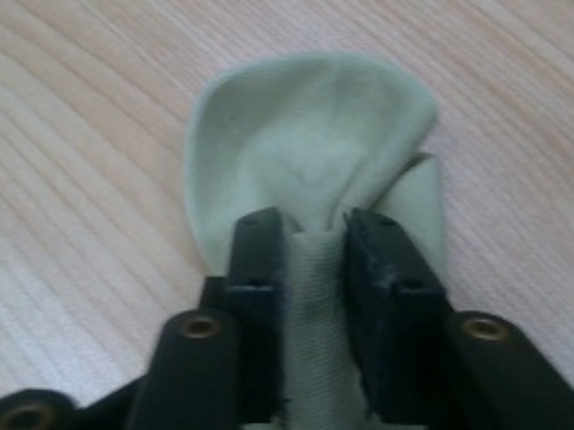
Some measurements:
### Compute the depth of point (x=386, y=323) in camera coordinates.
approximately 7.6 cm

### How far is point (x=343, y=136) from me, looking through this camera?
approximately 11.0 cm

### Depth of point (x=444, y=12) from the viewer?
approximately 14.0 cm

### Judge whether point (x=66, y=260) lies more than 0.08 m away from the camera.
yes

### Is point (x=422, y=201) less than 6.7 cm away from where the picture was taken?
no

